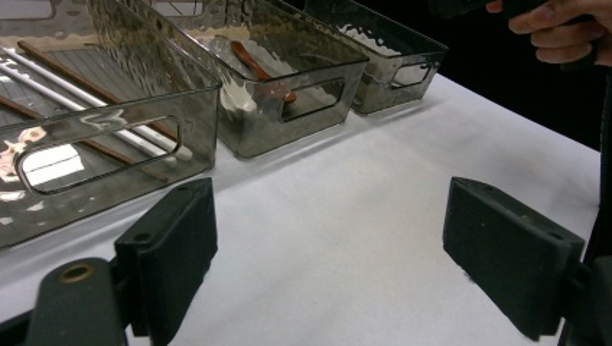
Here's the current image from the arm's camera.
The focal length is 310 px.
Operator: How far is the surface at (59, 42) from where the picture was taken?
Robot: About 342 millimeters.
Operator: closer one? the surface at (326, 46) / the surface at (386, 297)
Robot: Should be the surface at (386, 297).
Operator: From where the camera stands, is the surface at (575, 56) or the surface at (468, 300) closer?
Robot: The surface at (468, 300), by the look of it.
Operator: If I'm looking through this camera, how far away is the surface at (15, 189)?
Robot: 156 millimeters or so.
